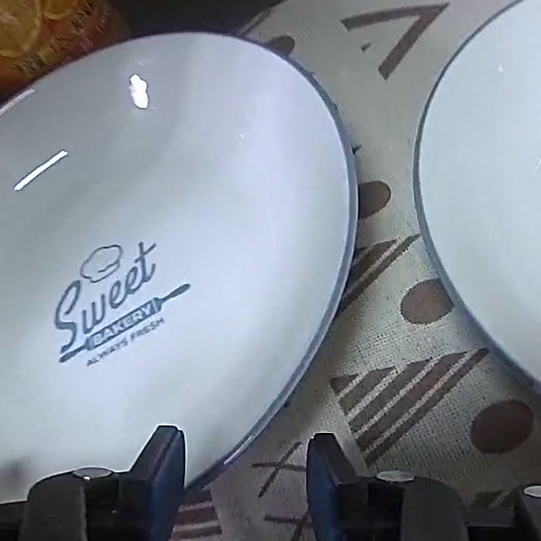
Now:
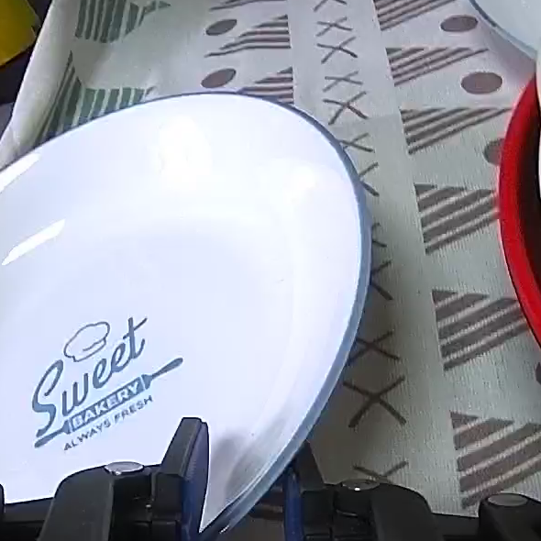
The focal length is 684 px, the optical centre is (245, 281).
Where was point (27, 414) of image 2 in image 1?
out of view
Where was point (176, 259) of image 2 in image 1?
out of view
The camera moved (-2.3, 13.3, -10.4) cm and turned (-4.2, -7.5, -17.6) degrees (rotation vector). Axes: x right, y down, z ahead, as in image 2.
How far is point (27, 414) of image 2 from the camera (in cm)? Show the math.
Match in image 1: out of view, so can't triangulate
Depth ≈ 19.6 cm
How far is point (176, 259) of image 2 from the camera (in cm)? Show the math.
Match in image 1: out of view, so can't triangulate
Depth ≈ 20.6 cm
